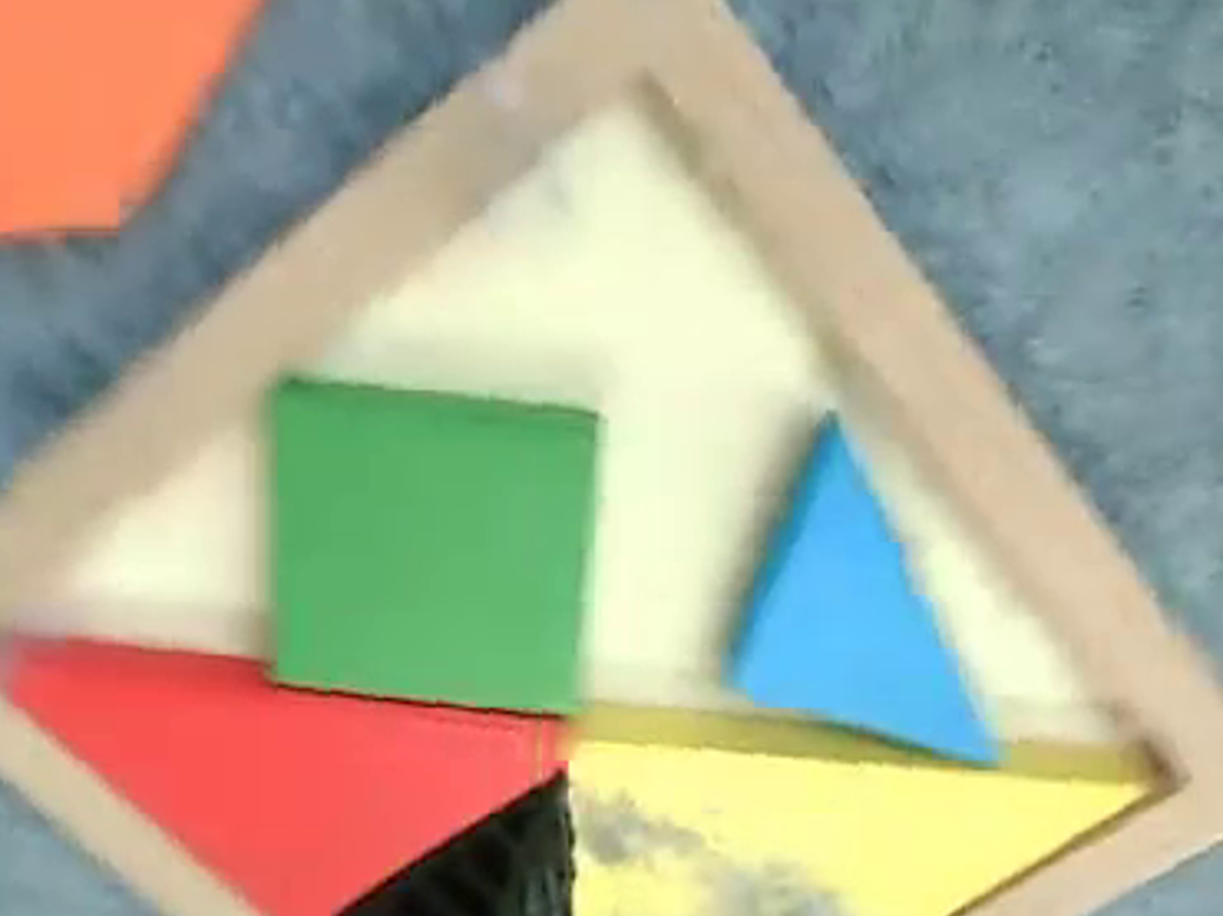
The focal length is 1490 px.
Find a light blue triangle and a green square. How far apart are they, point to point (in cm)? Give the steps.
Light blue triangle: at (854, 613), depth: about 16.7 cm
Green square: at (434, 547), depth: about 16.5 cm
Offset in the image plane: about 4.7 cm
Depth offset = 16.7 - 16.5 = 0.2 cm
Total distance = sqrt(offset in the image plane^2 + depth offset^2) = sqrt(4.7^2 + 0.2^2) = 4.7 cm
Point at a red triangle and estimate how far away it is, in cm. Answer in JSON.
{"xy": [269, 782], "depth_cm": 17.9}
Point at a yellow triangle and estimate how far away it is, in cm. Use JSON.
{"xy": [864, 868], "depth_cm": 18.3}
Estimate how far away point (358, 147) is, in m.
0.155
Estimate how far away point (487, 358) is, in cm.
16.2
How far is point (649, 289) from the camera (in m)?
0.158
